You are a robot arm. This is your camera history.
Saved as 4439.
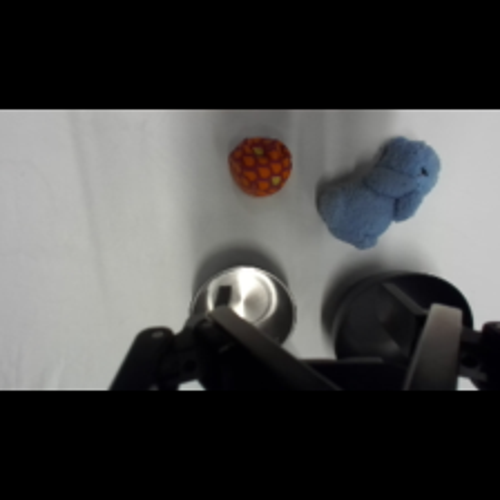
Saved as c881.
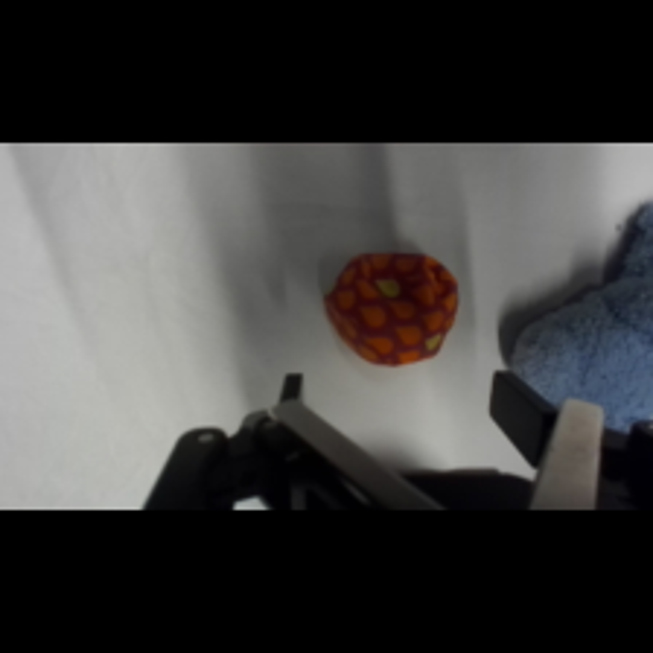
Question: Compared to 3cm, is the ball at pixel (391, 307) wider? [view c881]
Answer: Yep.

